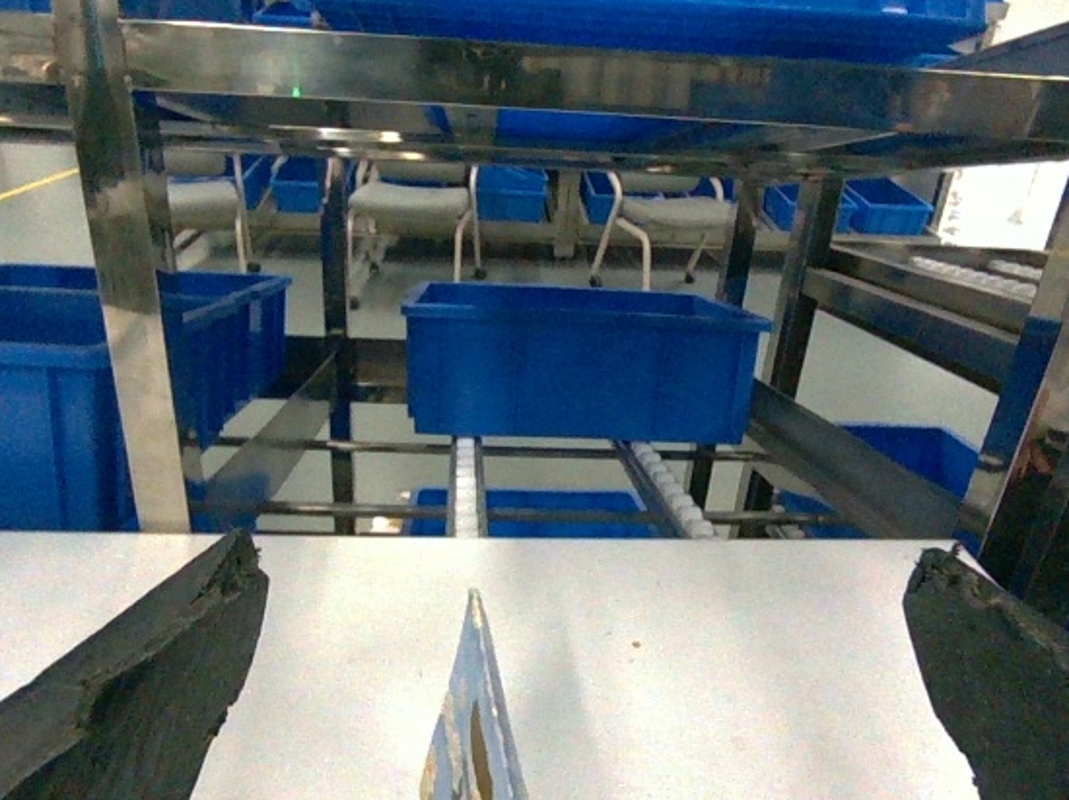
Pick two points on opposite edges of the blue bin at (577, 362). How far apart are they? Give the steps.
True size ≈ 44.4 cm
Edge pixels: (409, 358), (753, 367)
Apparent size = √((753 - 409)² + (367 - 358)²) = 344 px
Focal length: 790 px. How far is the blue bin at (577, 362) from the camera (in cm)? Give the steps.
Distance = focal length · true size / apparent size = 790 · 44.4 / 344 = 102.0 cm
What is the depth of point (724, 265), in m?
1.275
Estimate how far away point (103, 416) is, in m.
0.629
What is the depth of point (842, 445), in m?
0.925
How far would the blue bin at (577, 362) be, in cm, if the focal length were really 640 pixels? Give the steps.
Distance = focal length · true size / apparent size = 640 · 44.4 / 344 = 82.6 cm
